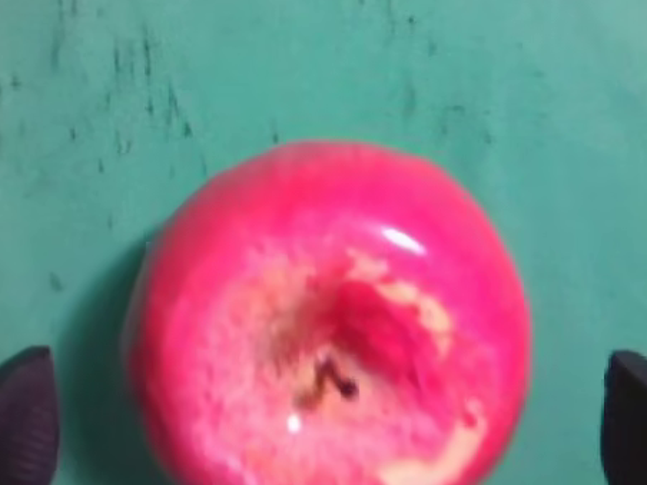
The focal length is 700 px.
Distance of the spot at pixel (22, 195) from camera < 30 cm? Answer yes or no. yes
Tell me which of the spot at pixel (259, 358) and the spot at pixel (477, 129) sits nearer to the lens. spot at pixel (259, 358)
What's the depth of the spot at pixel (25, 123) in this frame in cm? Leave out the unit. 16.3
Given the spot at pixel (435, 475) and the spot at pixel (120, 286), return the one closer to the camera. spot at pixel (435, 475)
